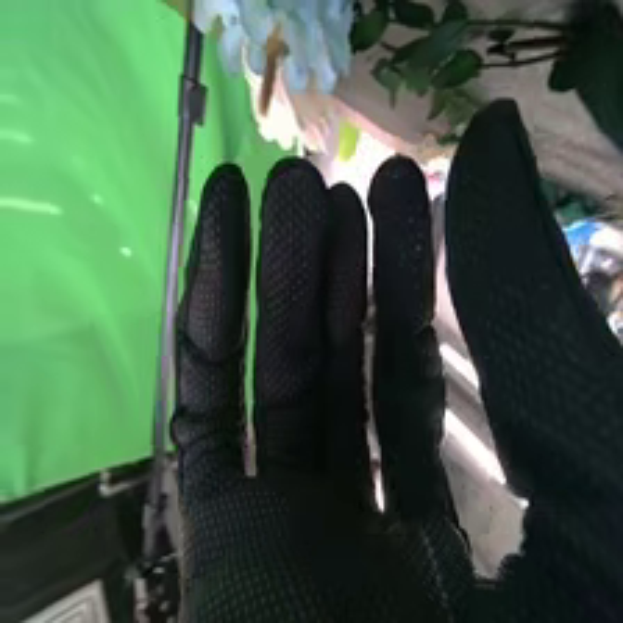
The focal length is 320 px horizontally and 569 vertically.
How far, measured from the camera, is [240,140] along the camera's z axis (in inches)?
53.38

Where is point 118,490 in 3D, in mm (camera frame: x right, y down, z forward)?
(-1497, 778, 2376)

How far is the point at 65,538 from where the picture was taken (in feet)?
6.741

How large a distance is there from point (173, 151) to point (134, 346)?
0.480 meters

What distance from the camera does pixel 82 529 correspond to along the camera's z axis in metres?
2.118

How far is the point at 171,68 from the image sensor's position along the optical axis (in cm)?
114.0

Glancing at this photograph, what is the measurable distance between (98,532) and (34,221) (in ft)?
5.528

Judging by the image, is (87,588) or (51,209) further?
(87,588)

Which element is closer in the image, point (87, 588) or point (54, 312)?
point (54, 312)

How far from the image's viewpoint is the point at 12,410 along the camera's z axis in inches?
40.96

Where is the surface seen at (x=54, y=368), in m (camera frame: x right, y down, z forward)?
(-0.920, 0.117, 1.101)

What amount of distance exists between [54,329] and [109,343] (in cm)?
17.9

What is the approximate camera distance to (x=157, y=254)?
49.97 inches

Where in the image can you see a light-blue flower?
[298, 34]

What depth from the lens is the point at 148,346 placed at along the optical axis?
1337 mm

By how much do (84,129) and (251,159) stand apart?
0.616 meters

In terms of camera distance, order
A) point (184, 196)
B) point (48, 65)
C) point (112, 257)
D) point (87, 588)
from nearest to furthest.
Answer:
1. point (184, 196)
2. point (48, 65)
3. point (112, 257)
4. point (87, 588)

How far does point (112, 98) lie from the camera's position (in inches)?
41.12
